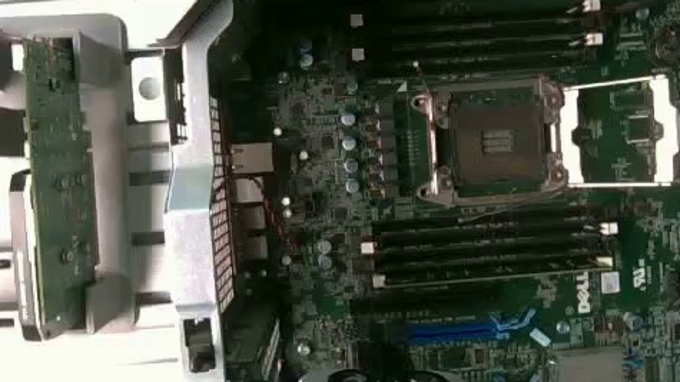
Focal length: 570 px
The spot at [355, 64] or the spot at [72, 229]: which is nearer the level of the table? spot at [355, 64]
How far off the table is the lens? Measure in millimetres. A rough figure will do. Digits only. 370
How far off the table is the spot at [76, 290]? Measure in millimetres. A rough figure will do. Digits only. 49
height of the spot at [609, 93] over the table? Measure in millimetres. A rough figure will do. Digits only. 16
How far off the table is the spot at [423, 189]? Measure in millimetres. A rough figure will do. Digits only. 18
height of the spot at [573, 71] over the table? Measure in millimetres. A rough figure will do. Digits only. 18
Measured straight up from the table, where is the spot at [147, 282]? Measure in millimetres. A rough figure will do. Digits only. 0
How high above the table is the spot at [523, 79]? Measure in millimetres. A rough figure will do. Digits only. 18
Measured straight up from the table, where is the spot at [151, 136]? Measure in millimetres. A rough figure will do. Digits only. 0
